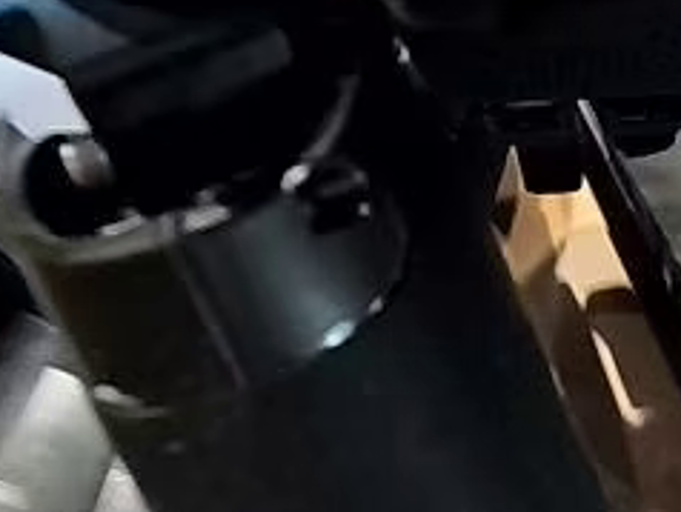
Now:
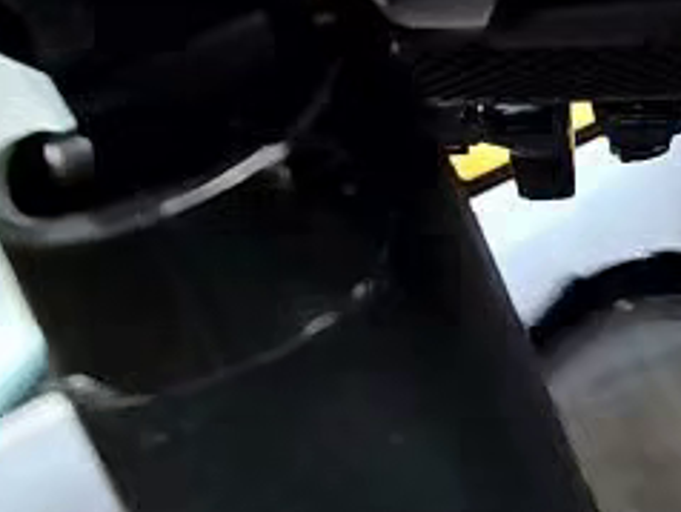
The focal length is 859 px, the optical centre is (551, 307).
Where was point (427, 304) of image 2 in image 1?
on the gripper
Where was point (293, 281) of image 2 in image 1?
on the gripper
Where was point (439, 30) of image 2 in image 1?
on the gripper
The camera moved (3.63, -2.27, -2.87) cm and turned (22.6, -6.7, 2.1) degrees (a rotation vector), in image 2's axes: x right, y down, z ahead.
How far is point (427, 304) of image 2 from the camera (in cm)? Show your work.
Same point in image 1: it moves with the camera, so can't triangulate
Depth by eye ≈ 6.1 cm
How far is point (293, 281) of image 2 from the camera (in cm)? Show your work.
Same point in image 1: it moves with the camera, so can't triangulate
Depth by eye ≈ 5.6 cm
